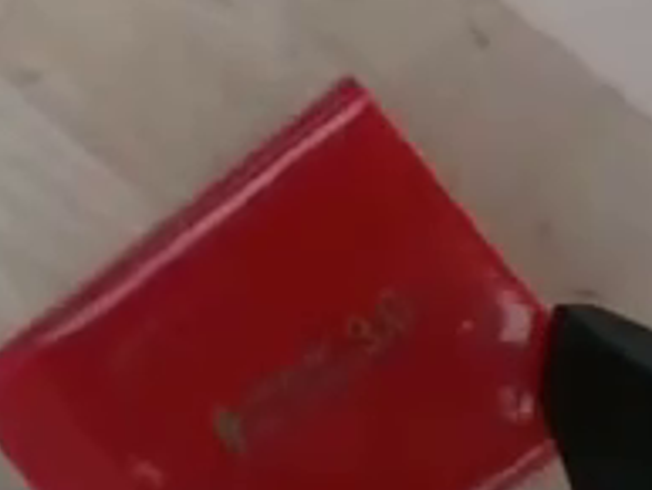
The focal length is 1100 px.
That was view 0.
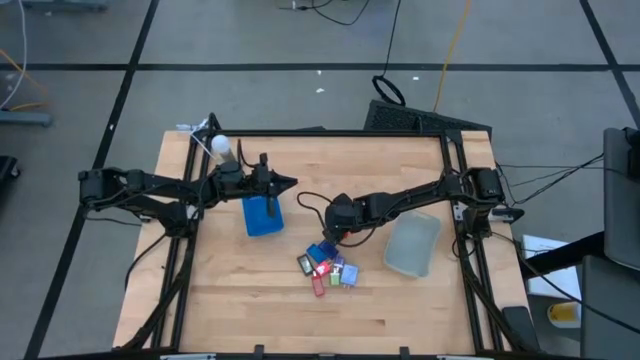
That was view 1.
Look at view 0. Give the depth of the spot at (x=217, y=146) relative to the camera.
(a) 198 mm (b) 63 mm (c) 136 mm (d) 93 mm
(c) 136 mm

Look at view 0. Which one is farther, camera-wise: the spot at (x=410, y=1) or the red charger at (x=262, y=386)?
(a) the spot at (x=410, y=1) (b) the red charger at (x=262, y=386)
(a) the spot at (x=410, y=1)

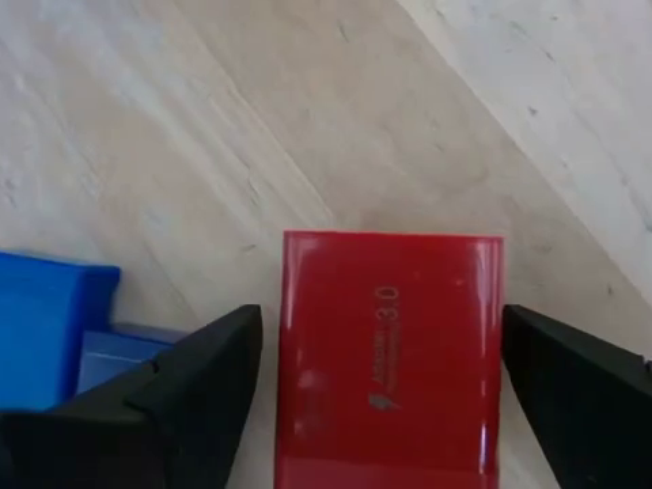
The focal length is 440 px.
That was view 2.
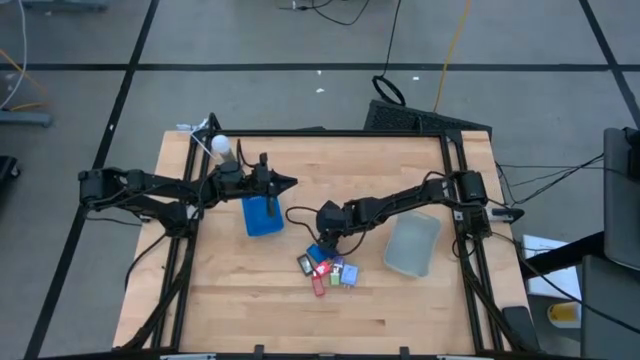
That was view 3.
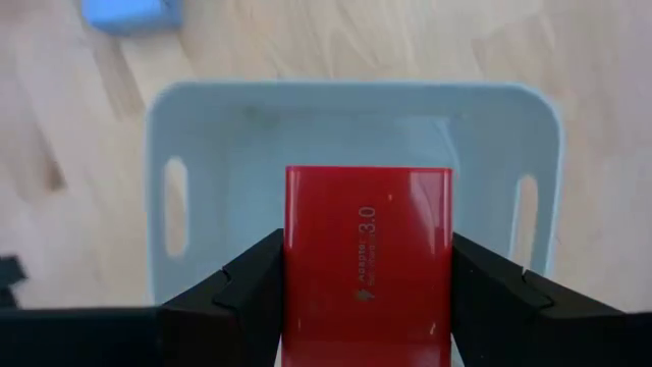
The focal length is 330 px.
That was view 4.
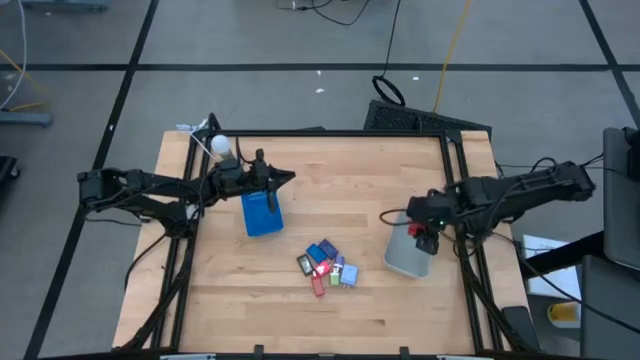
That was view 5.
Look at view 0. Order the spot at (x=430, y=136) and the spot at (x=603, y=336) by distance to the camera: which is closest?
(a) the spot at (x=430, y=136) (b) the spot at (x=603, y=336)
(b) the spot at (x=603, y=336)

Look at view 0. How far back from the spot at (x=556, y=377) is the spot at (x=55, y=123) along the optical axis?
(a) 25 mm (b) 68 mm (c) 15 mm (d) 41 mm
(a) 25 mm

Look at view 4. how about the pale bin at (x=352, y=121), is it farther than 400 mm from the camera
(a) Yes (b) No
(b) No

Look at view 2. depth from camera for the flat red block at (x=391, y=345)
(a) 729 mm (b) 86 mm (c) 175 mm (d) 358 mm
(b) 86 mm

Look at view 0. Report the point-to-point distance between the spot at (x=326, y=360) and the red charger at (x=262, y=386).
7 mm

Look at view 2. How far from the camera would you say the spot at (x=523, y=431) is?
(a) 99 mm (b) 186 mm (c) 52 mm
(a) 99 mm

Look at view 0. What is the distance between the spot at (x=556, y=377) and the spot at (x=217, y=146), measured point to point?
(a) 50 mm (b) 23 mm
(a) 50 mm

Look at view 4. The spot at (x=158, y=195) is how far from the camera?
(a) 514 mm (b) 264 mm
(b) 264 mm

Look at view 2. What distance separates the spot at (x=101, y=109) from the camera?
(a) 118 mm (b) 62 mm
(a) 118 mm

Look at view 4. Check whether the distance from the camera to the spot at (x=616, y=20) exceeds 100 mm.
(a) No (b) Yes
(b) Yes

